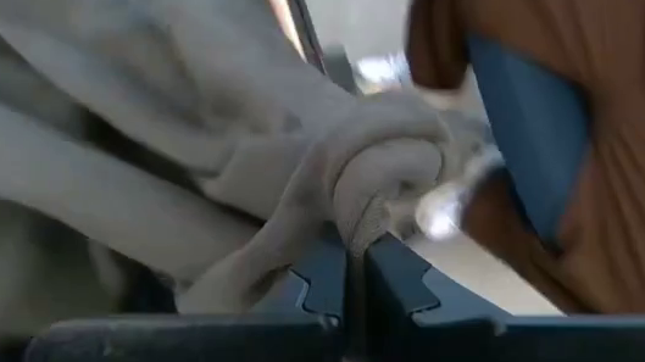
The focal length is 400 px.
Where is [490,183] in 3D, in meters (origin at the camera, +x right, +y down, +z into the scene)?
(0.380, 0.005, 0.908)

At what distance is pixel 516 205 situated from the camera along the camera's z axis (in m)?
0.81

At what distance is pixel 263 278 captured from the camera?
0.12m

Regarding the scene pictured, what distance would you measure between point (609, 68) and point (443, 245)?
0.60 meters

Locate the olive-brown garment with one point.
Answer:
(159,129)

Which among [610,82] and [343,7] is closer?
[610,82]

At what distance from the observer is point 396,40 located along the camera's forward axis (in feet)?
4.34

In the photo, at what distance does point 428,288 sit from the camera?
6.8 cm

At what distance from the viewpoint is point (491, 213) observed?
85.6 cm

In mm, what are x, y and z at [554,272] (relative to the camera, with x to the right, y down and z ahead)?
(396, 156, 691)

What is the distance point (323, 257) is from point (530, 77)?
0.80 meters

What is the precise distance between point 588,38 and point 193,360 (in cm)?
85.9

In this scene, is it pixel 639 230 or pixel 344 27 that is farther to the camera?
pixel 344 27

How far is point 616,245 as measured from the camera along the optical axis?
2.084 ft

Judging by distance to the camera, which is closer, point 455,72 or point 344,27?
point 455,72

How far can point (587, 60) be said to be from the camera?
71.2cm

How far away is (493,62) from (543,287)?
1.389ft

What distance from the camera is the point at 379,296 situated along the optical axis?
0.240 feet
